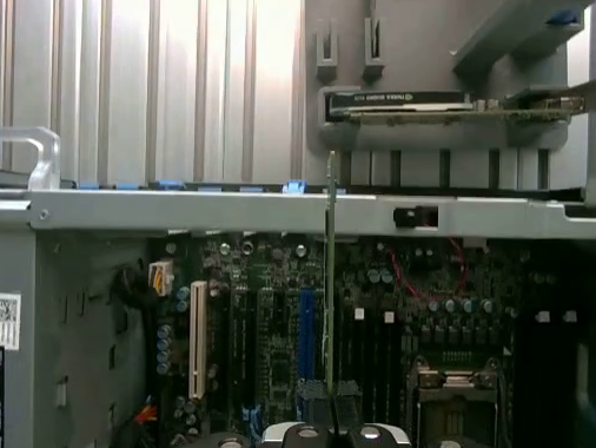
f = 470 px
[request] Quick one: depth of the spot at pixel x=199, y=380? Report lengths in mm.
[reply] roughly 345 mm
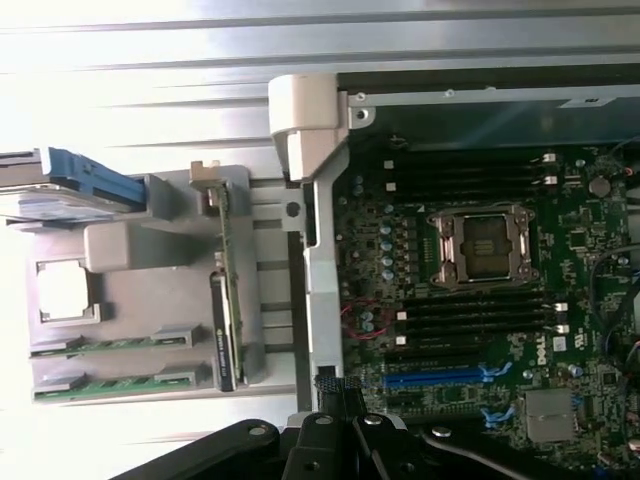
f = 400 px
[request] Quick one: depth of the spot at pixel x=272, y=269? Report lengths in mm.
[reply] roughly 379 mm
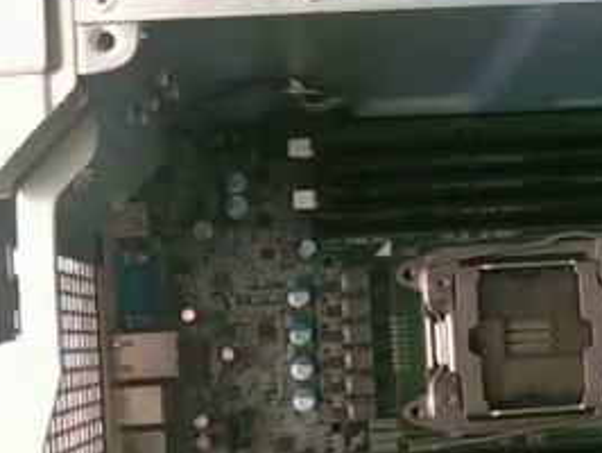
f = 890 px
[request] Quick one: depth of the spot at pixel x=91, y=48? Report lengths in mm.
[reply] roughly 224 mm
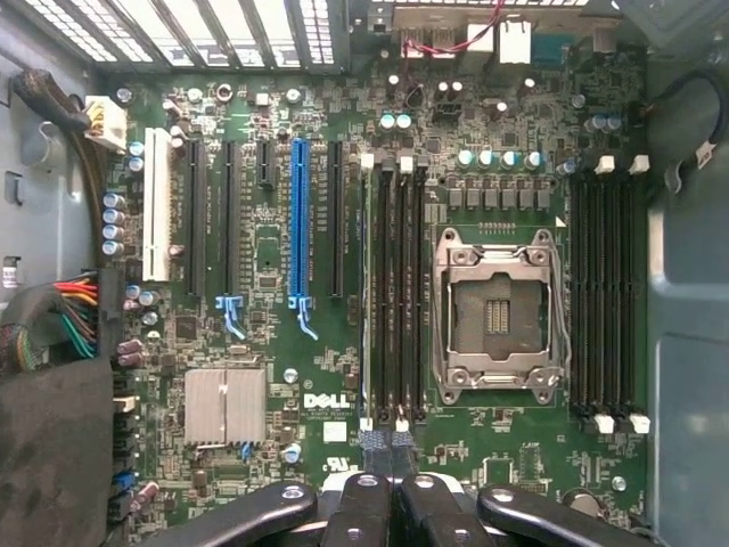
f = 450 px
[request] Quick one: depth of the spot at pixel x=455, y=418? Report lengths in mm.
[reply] roughly 267 mm
